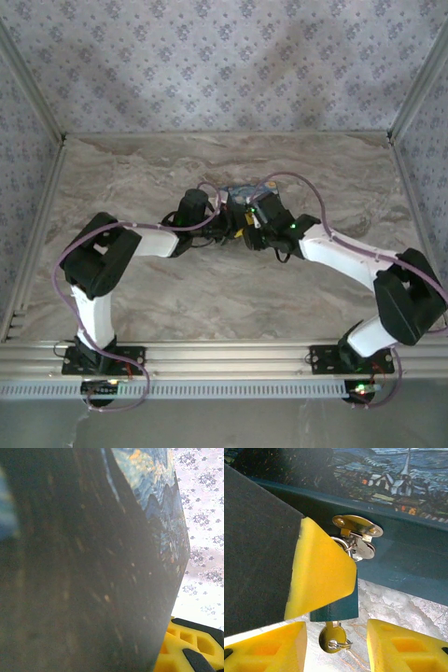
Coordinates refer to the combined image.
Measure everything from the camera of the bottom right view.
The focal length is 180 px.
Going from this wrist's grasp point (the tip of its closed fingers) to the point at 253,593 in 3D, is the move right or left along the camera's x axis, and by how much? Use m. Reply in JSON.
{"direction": "left", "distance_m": 0.025}

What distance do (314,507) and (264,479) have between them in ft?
0.094

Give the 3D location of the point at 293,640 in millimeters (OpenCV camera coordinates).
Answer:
(-16, 31, 70)

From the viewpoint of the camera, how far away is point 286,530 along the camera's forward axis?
60 mm

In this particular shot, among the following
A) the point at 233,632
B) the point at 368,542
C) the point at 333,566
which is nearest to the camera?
the point at 233,632

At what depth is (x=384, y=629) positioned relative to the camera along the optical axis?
80 millimetres

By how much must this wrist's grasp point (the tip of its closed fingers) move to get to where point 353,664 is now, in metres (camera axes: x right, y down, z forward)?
(0.017, 0.063, 0.078)

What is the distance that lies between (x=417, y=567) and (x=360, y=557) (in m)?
0.034

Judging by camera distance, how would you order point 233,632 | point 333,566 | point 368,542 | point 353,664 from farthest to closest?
point 353,664, point 368,542, point 333,566, point 233,632

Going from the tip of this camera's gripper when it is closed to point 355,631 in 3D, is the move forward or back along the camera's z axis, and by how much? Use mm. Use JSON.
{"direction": "forward", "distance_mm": 82}

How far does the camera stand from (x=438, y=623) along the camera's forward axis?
0.172 m

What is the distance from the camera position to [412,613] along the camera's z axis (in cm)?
17.5

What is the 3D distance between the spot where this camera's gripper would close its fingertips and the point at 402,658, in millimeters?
41

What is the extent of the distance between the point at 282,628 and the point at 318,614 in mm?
18

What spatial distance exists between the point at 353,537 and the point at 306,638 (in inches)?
2.25

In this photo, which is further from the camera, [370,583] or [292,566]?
[370,583]

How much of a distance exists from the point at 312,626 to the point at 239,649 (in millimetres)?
120

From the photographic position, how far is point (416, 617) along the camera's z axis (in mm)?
174

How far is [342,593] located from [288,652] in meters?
0.031

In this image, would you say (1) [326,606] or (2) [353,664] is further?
(2) [353,664]

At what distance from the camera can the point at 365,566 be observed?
0.443 ft

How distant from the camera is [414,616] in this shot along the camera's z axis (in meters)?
0.174

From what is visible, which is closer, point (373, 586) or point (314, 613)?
point (314, 613)

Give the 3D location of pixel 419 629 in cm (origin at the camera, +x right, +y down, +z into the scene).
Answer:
(7.9, 6.6, 17.2)

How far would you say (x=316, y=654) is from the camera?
0.175m

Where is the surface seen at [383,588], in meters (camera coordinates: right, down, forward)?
(0.047, 0.028, 0.180)

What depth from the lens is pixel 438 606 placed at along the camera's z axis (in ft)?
0.571
